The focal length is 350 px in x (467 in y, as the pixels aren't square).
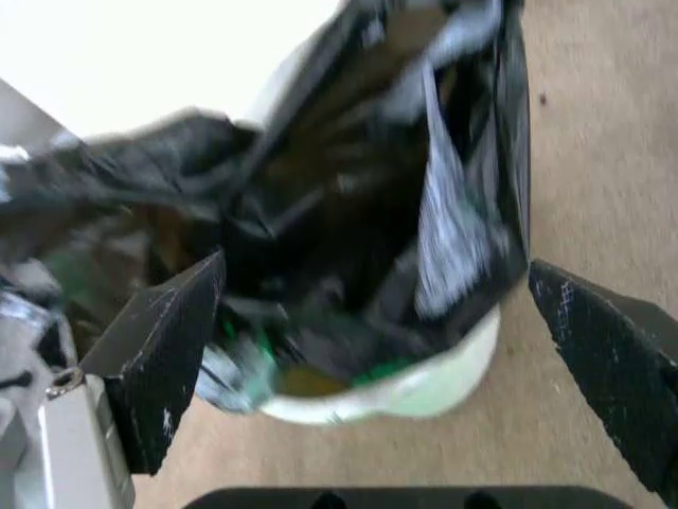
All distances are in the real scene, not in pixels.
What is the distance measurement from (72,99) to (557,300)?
2.774ft

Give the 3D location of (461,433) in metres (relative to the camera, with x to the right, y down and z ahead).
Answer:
(0.143, 0.150, 0.390)

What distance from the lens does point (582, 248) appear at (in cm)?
39.3

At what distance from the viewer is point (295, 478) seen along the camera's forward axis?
46.7cm

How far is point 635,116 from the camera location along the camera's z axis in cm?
40.8

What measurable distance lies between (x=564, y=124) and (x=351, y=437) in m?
0.415

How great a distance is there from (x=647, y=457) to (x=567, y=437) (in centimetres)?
33.1

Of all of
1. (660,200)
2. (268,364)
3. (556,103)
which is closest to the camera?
(268,364)

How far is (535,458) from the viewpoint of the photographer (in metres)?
0.352

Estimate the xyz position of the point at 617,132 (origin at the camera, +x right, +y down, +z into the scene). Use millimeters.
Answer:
(342, -115, 413)

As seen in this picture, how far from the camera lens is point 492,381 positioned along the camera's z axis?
39.3 cm

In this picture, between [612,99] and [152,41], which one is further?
[152,41]

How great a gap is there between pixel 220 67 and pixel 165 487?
1.837 feet

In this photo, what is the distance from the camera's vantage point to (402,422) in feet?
1.393

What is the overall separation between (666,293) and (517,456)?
19.5 cm

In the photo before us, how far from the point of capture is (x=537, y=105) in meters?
0.473

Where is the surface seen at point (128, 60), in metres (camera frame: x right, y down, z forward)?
(-0.375, -0.267, 0.614)

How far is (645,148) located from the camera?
0.392 meters

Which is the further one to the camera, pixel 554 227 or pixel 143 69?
pixel 143 69

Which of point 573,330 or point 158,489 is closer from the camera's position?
point 573,330

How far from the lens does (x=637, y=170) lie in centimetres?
39.0

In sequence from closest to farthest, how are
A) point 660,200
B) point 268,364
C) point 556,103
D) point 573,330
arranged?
point 573,330 < point 268,364 < point 660,200 < point 556,103

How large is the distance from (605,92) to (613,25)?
8.0 cm
